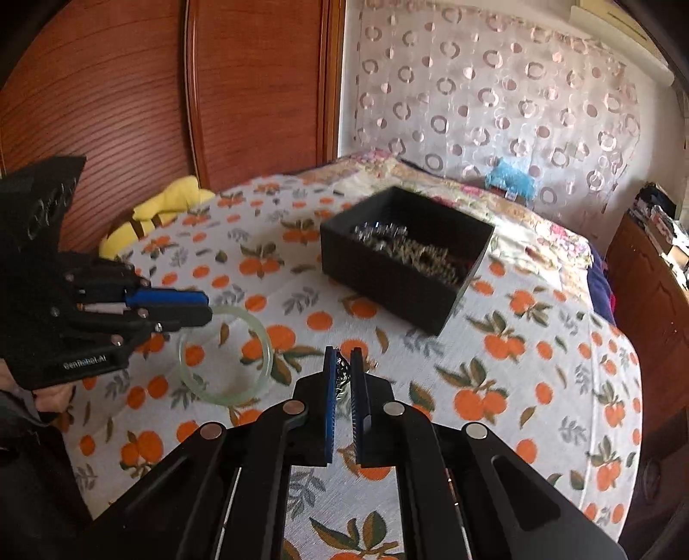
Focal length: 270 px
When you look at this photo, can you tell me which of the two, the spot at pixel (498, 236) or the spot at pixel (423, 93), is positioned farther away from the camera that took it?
The spot at pixel (423, 93) is farther.
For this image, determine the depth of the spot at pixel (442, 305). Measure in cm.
It's roughly 18 cm from the lens.
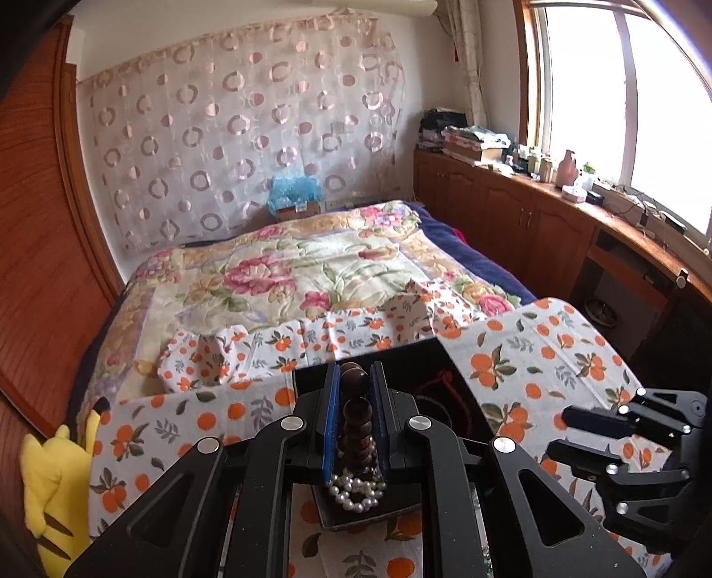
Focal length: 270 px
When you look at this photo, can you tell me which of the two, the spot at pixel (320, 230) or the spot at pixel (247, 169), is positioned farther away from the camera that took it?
The spot at pixel (247, 169) is farther.
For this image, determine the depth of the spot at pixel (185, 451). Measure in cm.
It's roughly 20 cm from the lens.
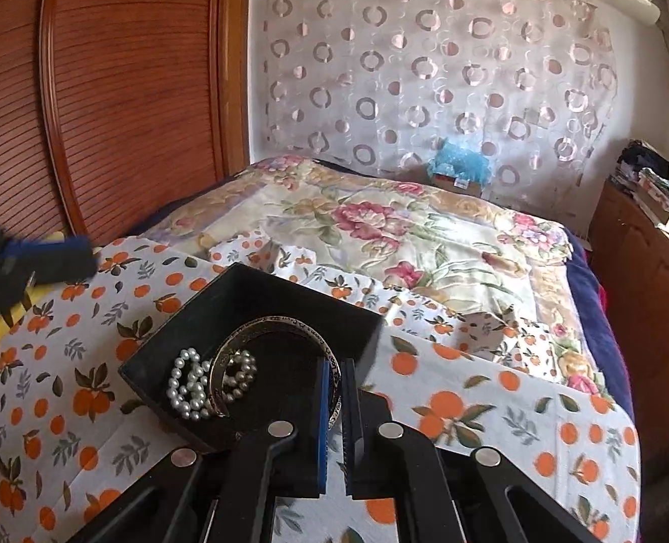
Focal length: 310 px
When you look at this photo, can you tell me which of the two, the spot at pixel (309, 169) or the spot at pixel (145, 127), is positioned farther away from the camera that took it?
The spot at pixel (309, 169) is farther.
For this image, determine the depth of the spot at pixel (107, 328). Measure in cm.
It's roughly 25 cm from the lens.
